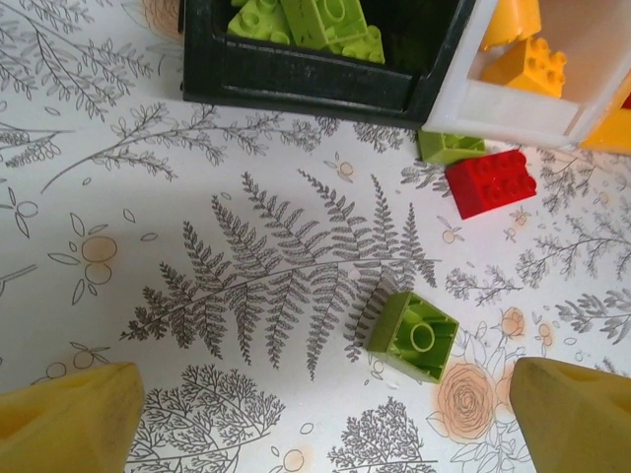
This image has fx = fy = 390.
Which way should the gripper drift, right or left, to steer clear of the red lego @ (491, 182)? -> left
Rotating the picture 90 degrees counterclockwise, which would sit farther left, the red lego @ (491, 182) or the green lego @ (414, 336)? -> the red lego
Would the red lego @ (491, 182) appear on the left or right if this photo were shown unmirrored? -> right
